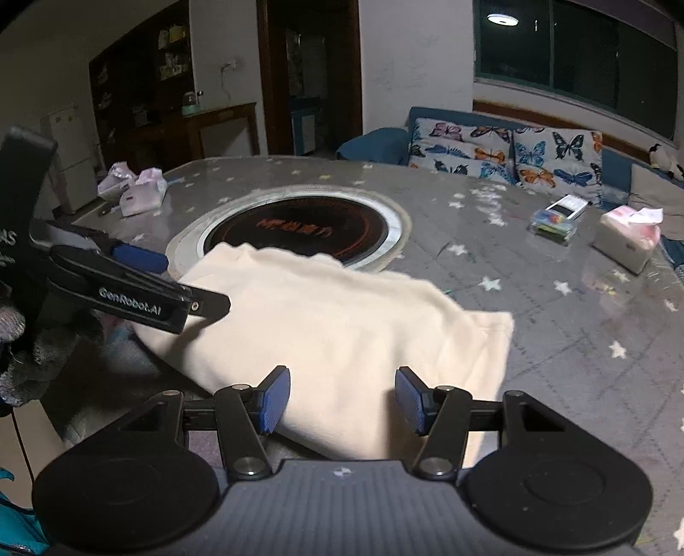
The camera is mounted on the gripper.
Distance of pixel column 301, row 427 from the lens? 15.8cm
Find the depth of pixel column 310, row 80. 340.6cm
Compare the depth of pixel column 135, row 261 and pixel column 398, row 468. Which is farther? Pixel column 135, row 261
